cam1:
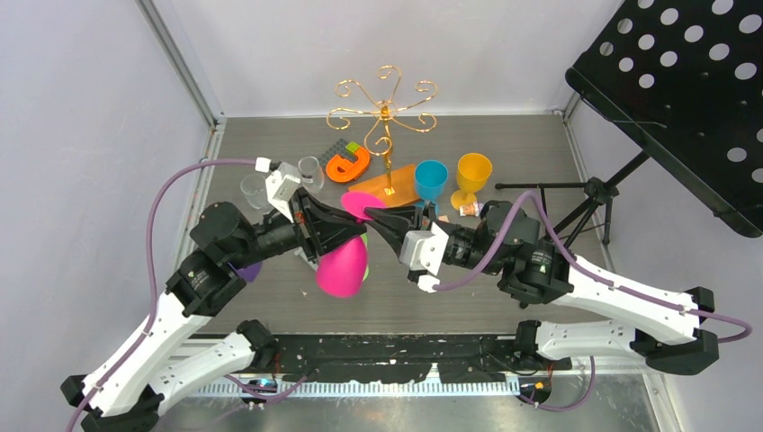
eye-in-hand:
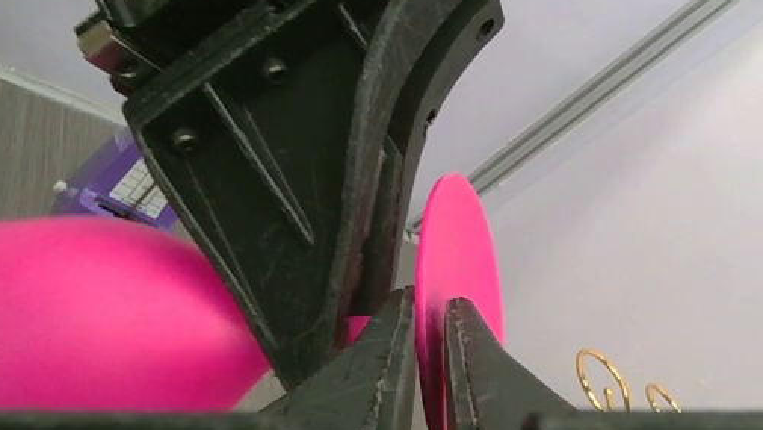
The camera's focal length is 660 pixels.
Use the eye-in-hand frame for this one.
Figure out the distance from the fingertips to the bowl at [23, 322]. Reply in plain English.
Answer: The distance separating the bowl at [23, 322] from the fingertips is 93 mm.
